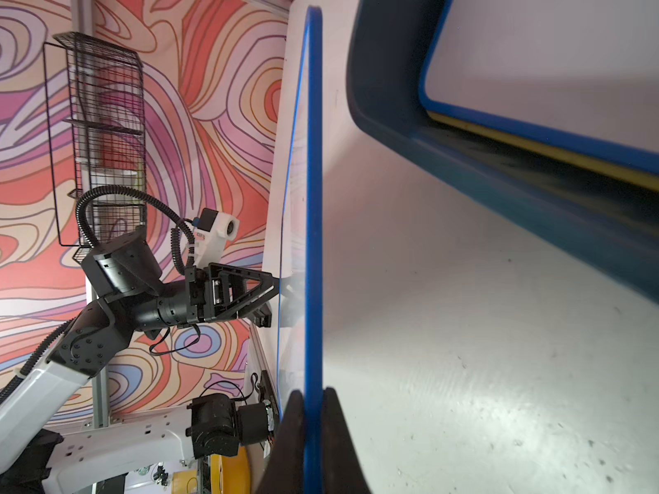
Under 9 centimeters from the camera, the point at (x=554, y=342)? no
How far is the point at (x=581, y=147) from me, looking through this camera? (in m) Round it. roughly 0.12 meters
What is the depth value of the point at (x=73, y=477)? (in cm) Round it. roughly 38 centimeters
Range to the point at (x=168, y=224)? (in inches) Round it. roughly 25 inches
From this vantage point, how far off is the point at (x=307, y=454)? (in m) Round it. roughly 0.08 meters
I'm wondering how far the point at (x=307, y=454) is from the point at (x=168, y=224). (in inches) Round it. roughly 27 inches
